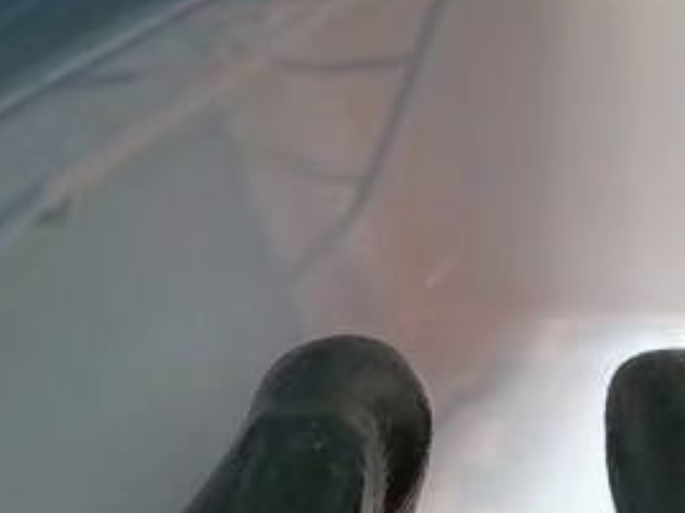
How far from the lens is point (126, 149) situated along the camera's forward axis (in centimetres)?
30.2

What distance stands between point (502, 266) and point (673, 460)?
0.37m

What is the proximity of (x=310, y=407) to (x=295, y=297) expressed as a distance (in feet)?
1.17

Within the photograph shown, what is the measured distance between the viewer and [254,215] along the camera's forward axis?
413 mm

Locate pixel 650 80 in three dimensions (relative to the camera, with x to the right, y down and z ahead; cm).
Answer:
(10.9, -6.2, 36.3)

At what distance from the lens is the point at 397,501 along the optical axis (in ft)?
0.29

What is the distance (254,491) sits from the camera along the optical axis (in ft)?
0.23

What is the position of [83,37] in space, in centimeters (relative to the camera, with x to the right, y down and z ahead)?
(-9.4, -8.0, 39.0)

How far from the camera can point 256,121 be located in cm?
40.3

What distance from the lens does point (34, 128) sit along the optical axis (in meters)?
0.32

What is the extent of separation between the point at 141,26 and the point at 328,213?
0.11 meters

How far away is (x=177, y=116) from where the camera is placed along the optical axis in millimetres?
324

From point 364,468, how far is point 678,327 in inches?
14.18

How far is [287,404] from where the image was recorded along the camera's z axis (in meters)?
0.08

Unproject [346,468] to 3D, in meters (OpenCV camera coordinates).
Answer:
(0.000, 0.015, 0.072)

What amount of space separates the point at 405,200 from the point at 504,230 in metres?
0.05

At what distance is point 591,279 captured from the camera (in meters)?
0.42
